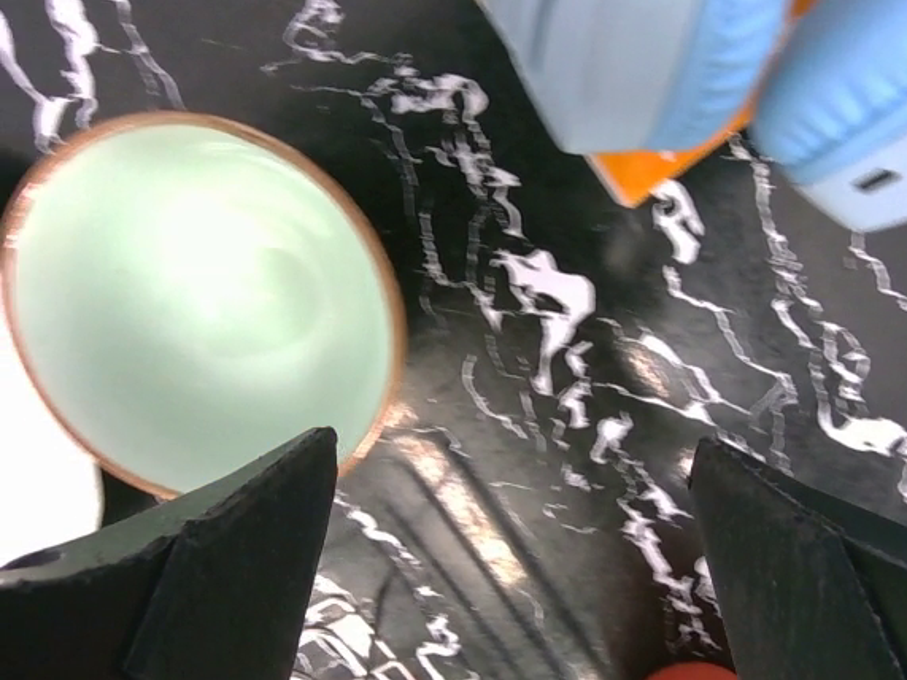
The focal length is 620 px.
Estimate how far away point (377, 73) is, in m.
0.217
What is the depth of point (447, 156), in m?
0.224
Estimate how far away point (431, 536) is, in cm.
27.4
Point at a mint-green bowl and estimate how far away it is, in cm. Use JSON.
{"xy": [202, 305], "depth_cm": 21.7}
